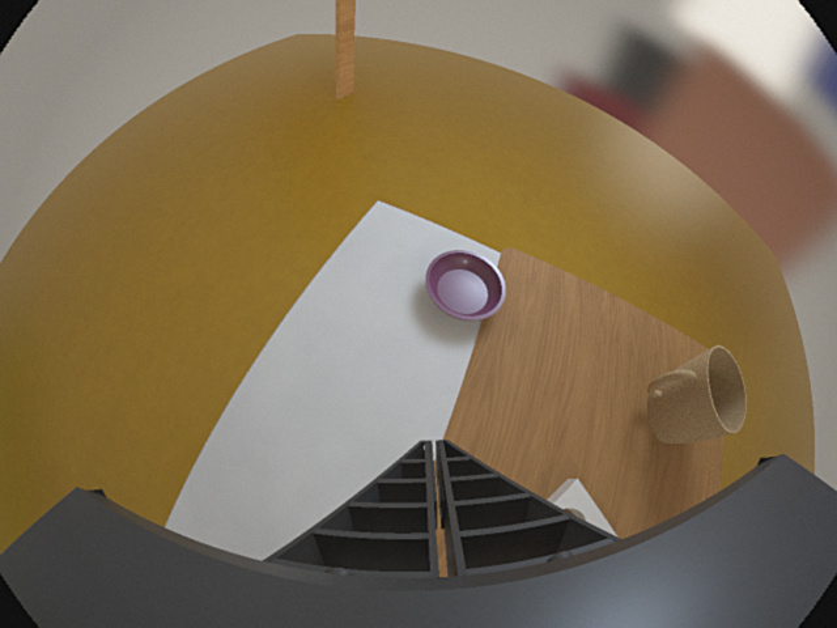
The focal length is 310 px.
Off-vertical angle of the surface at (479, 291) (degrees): 89
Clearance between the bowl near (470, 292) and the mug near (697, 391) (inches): 7.4
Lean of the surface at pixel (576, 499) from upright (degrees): 90
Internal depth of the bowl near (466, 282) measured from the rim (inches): 0.6
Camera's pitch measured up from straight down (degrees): 28
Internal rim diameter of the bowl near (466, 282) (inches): 3.0
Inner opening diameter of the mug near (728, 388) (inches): 3.7
